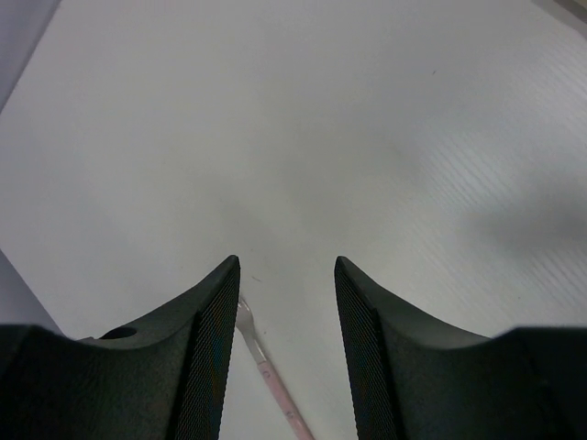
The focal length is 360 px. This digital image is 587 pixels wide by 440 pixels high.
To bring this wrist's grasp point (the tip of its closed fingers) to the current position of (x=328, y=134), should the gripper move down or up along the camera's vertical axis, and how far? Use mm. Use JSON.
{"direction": "up", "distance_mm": 94}

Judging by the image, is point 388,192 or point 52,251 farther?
point 52,251

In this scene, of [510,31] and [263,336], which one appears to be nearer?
[510,31]

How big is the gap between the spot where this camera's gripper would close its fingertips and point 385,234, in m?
0.178

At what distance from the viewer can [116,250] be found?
1.336 feet

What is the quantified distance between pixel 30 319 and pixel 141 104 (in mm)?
328

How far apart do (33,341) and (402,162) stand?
29.0 cm

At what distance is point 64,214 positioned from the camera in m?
0.427

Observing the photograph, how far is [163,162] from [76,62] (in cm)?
15.6

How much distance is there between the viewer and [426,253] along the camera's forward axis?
0.298 metres

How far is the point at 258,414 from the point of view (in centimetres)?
37.2

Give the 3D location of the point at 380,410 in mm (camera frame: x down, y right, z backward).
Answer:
(41, 19, -77)

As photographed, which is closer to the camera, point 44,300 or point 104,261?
point 104,261

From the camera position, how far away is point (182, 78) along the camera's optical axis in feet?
1.152

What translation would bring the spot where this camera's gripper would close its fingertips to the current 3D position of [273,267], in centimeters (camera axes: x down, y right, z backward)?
(2.5, -1.6, -19.6)

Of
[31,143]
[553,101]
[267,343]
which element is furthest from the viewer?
[31,143]

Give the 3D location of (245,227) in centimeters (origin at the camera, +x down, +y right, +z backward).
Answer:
(0.6, -4.7, -35.0)

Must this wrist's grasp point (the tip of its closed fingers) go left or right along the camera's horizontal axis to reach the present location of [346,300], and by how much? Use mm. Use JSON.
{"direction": "right", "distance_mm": 21}

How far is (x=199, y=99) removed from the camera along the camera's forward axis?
13.69 inches

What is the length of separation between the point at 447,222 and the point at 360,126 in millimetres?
105

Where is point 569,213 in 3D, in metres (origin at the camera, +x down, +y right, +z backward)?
(-0.007, 0.202, -0.262)

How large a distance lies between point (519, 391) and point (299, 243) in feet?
0.977

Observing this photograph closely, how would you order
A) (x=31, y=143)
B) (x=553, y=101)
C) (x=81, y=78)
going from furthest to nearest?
1. (x=31, y=143)
2. (x=81, y=78)
3. (x=553, y=101)

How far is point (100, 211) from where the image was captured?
40.7 cm

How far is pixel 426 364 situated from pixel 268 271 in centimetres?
30.0

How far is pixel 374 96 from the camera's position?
29.5 cm

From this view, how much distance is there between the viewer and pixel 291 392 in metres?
0.357
